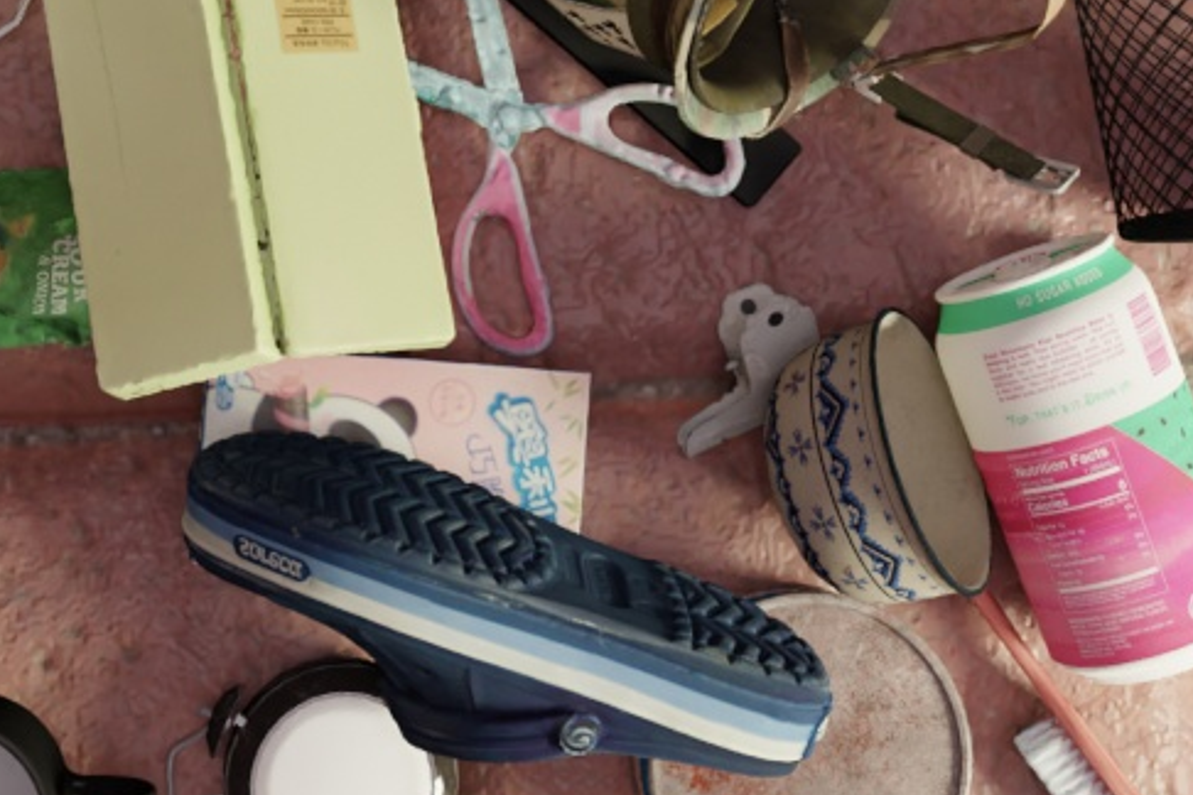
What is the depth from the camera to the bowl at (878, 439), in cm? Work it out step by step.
Opposite edges: (826, 337), (922, 600)
True size across the line of sight: about 11.0 cm
Size in the image = sqrt((922 - 826)^2 + (600 - 337)^2) = 280 px
Focal length: about 2250 px
Depth = focal length * true size / size in the image = 2250 * 11.0 / 280 = 88.4 cm
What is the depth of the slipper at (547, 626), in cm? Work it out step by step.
Opposite edges: (186, 482), (814, 749)
True size across the line of sight: about 25.0 cm
Size in the image = sqrt((814 - 186)^2 + (749 - 482)^2) = 682 px
Depth = focal length * true size / size in the image = 2250 * 25.0 / 682 = 82.5 cm
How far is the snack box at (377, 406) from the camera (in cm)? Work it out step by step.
Opposite edges: (203, 413), (588, 449)
True size across the line of sight: about 15.4 cm
Size in the image = sqrt((588 - 203)^2 + (449 - 413)^2) = 387 px
Depth = focal length * true size / size in the image = 2250 * 15.4 / 387 = 89.5 cm
